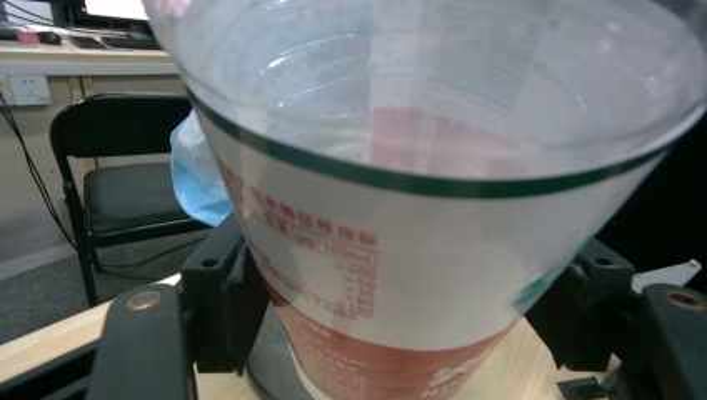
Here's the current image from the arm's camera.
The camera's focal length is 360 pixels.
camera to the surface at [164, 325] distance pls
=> 0.059 metres
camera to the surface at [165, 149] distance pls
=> 0.914 metres
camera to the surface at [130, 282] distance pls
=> 1.296 metres
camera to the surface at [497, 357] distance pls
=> 0.435 metres
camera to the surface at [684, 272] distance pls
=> 0.366 metres
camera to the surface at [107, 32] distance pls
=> 1.483 metres
